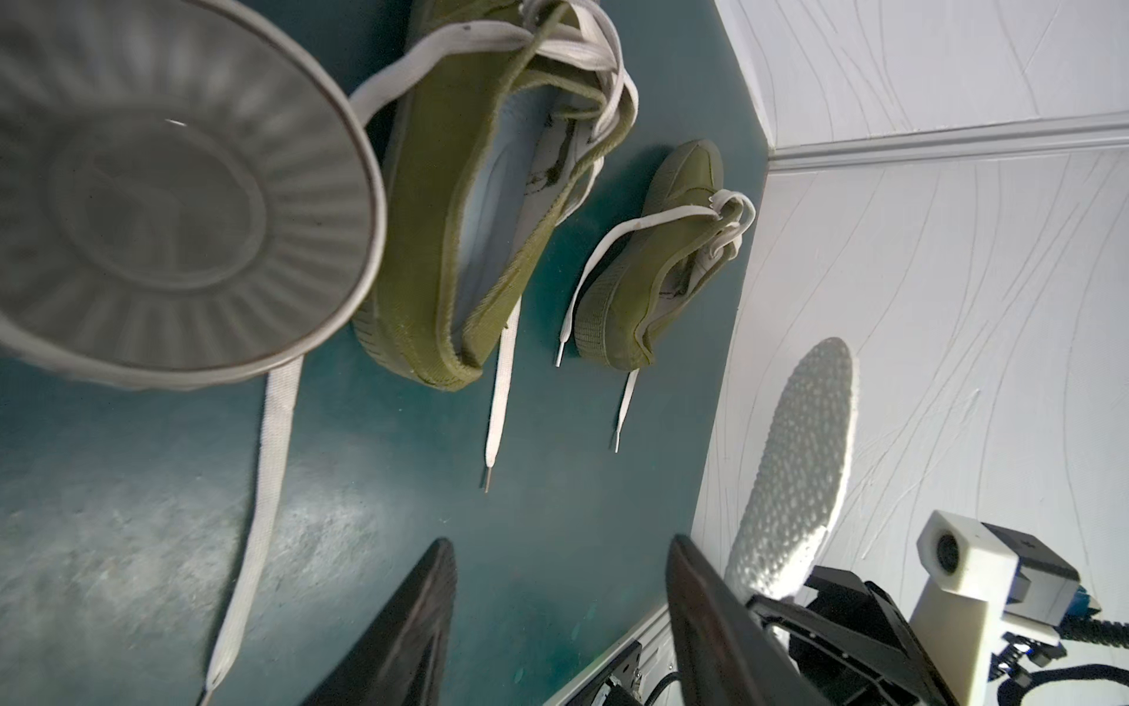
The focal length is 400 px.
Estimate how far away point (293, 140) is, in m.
0.132
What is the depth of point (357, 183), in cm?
12.2
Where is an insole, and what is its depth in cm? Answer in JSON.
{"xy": [495, 207], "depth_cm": 24.2}
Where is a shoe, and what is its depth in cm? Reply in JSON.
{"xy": [691, 226], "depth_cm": 31.8}
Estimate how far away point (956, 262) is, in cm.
56.1
